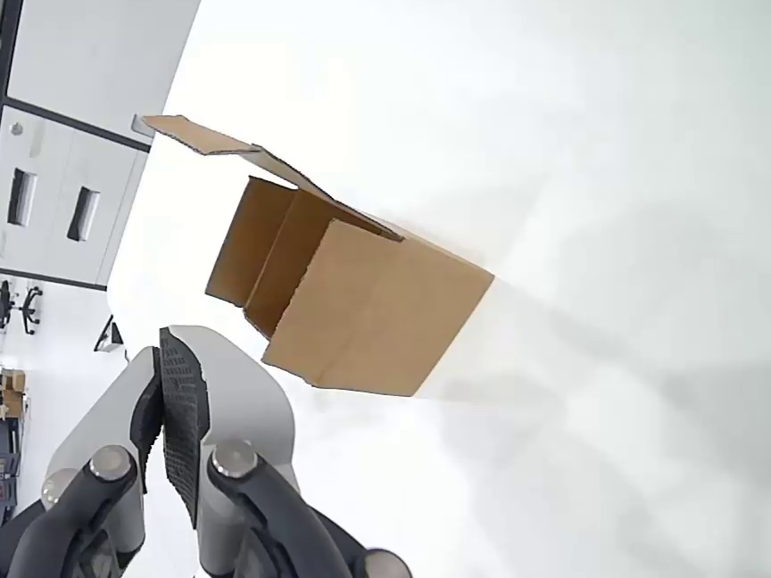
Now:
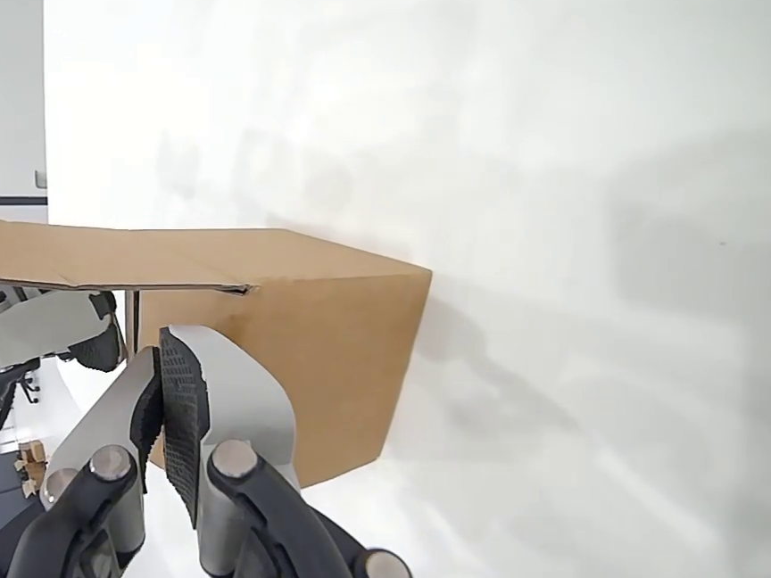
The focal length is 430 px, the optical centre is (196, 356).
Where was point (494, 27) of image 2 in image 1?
[585, 138]
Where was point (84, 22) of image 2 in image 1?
[251, 6]
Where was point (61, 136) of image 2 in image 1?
[189, 93]
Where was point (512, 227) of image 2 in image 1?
[556, 260]
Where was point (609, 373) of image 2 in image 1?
[588, 357]
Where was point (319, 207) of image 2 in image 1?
[426, 215]
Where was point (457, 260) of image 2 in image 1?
[515, 273]
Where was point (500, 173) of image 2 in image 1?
[559, 226]
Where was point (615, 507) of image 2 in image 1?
[568, 439]
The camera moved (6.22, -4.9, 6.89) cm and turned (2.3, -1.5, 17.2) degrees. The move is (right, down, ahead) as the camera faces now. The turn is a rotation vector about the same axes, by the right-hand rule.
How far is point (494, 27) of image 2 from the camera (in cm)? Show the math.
In image 1: (585, 138)
Lens distortion: too large to triangulate
Estimated depth ≈ 11.3 cm
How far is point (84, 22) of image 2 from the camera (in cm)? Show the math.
In image 1: (251, 6)
Lens distortion: too large to triangulate
Estimated depth ≈ 37.8 cm
